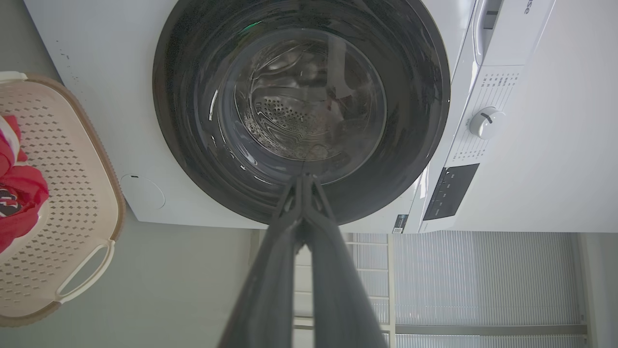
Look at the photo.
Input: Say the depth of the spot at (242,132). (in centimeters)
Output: It's roughly 50.7 cm from the lens.
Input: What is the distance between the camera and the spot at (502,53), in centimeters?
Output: Looks like 36.4 cm.
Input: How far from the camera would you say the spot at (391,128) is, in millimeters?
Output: Estimated at 428 mm.
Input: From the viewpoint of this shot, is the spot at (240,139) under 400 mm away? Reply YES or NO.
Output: NO.
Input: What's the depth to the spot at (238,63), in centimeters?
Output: About 41.6 cm.
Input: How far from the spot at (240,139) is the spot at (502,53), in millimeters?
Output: Around 493 mm, point to point.
